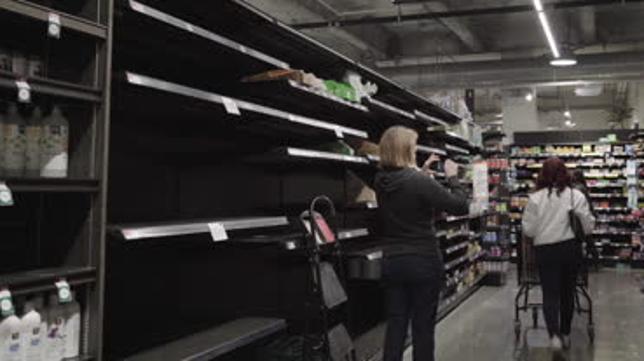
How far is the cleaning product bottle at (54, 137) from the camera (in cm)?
231.6
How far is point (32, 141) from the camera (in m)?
2.295
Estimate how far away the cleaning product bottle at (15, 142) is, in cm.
223.4
